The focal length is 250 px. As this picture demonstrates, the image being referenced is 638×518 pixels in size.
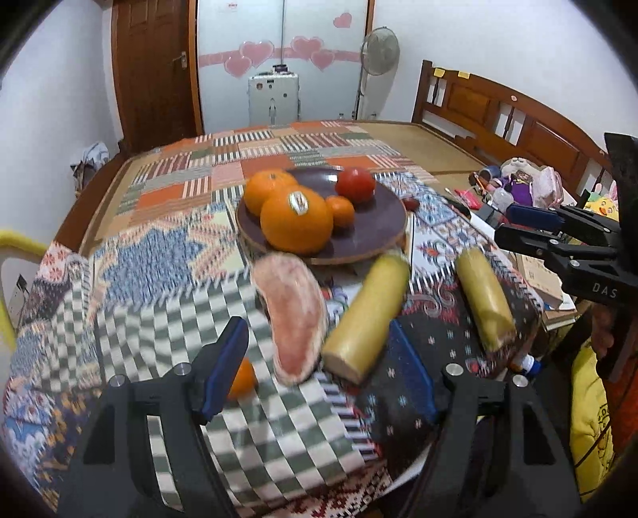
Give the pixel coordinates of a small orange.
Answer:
(241, 379)

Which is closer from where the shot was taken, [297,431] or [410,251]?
[297,431]

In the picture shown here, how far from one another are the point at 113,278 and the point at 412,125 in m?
1.805

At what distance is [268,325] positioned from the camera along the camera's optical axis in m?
0.191

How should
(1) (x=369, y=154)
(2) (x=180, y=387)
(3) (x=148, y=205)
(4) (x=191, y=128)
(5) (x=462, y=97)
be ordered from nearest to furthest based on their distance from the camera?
(2) (x=180, y=387), (3) (x=148, y=205), (1) (x=369, y=154), (5) (x=462, y=97), (4) (x=191, y=128)

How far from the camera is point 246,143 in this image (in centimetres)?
98.0

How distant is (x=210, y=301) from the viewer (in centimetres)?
20.5

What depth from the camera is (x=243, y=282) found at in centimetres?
22.4

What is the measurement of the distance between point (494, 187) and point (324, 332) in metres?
1.042

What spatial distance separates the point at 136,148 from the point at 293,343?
2932 mm

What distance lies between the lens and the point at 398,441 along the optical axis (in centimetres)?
12.5

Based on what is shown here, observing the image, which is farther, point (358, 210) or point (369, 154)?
point (369, 154)

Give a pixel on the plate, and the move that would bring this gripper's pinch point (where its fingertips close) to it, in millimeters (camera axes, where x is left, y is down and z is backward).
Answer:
(370,235), offset (-55, -58, -126)

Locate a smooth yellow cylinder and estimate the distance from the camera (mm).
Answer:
(366, 315), 162 mm

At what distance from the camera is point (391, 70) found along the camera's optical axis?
1507 mm

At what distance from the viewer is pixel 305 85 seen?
5.737 feet

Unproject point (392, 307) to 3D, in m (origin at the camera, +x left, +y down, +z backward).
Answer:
(-0.053, 0.037, -0.172)

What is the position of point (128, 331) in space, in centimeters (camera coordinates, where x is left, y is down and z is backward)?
(16.5, 6.5, -15.8)

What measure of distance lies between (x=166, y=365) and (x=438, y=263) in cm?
28.1

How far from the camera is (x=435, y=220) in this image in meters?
0.309
